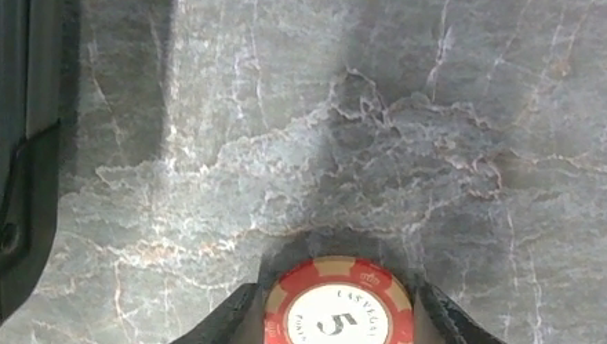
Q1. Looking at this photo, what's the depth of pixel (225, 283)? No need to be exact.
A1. 16 cm

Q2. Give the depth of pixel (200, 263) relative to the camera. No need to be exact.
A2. 15 cm

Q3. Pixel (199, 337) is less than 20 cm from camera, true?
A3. Yes

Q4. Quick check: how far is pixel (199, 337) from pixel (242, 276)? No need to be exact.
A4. 5 cm

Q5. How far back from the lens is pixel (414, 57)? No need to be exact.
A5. 13 cm

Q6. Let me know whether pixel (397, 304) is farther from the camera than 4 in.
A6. Yes

